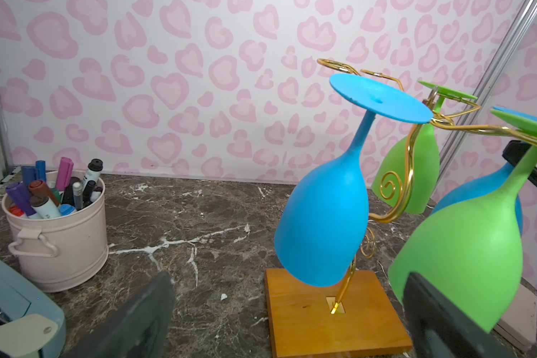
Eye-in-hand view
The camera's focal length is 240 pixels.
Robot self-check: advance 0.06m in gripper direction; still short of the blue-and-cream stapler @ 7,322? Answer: yes
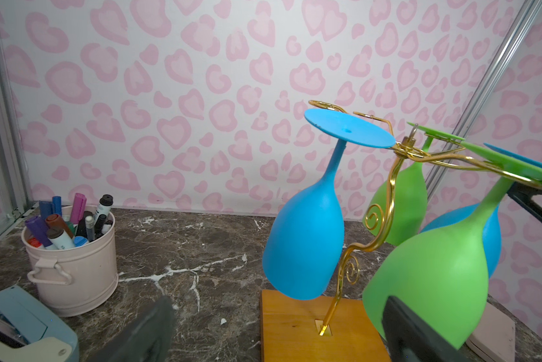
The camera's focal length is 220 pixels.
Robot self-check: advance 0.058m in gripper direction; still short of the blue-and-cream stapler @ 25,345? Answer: yes
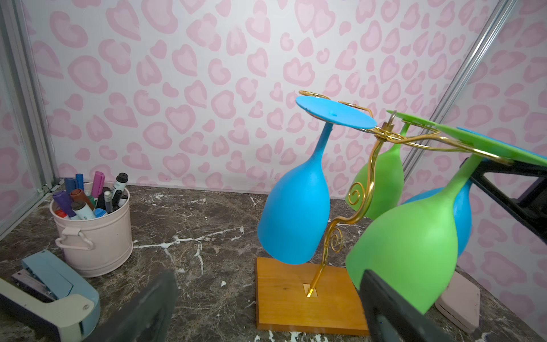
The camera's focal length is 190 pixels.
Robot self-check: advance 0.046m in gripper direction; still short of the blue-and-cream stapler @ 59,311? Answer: yes
